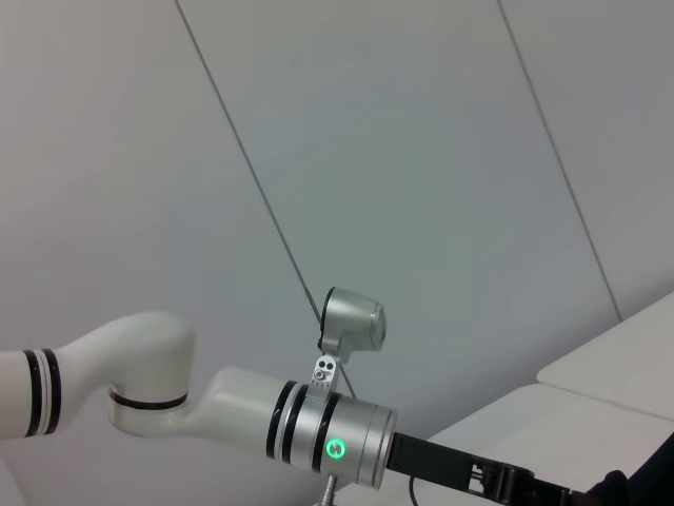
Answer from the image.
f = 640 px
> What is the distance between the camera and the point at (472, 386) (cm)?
The depth is 87.3 centimeters.
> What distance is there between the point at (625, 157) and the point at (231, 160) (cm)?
It's about 55.6 centimeters.
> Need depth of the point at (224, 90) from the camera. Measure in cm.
Depth: 77.0 centimeters.
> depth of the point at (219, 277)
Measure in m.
The camera is 0.781 meters from the point at (219, 277).
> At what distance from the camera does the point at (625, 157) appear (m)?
Looks like 0.917 meters.
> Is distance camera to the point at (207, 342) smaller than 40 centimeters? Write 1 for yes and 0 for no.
0
